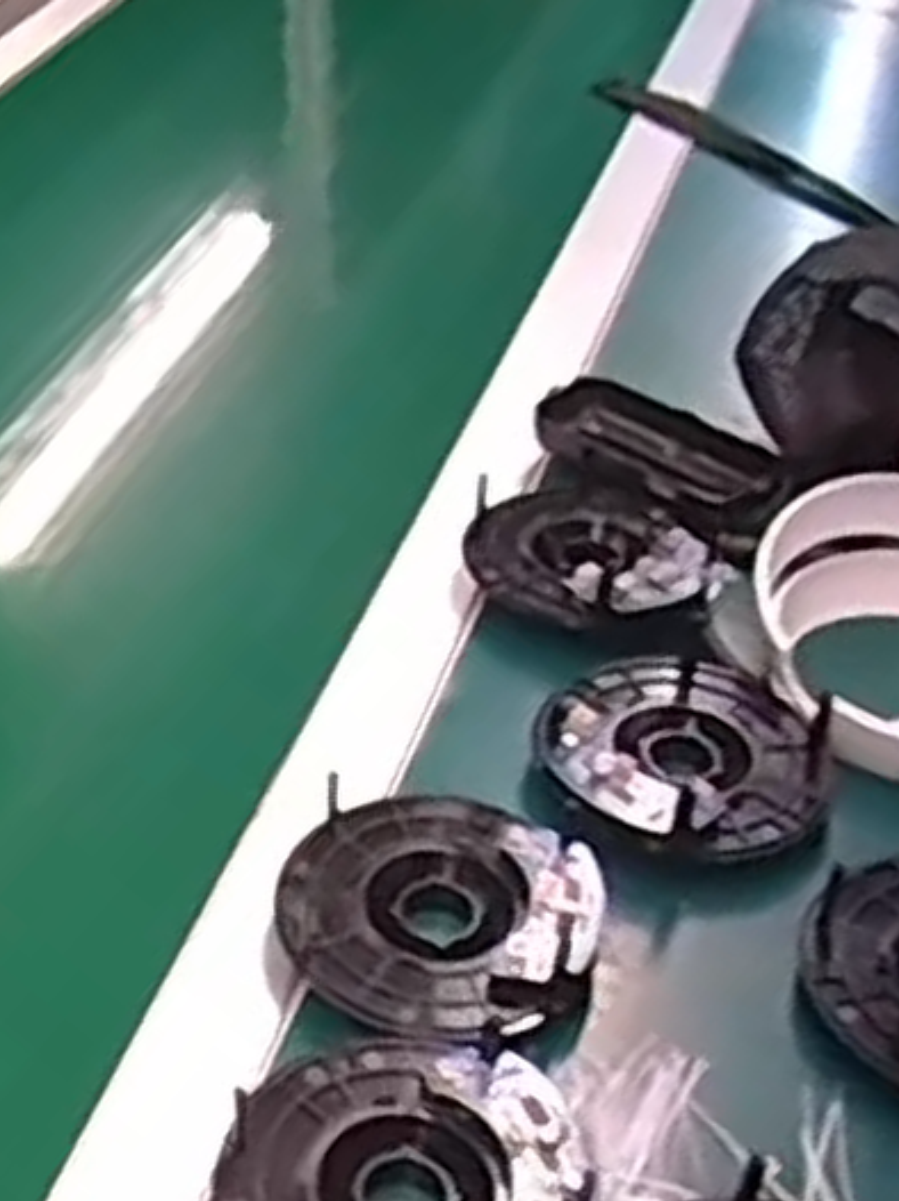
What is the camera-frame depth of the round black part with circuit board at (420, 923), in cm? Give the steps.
Edge pixels: (273, 901), (608, 901)
Actual size across the view ≈ 10.7 cm
Apparent size = 608 − 273 = 335 px
Focal length ≈ 1720 px
Depth = focal length × actual size ÷ apparent size = 1720 × 10.7 ÷ 335 = 54.9 cm
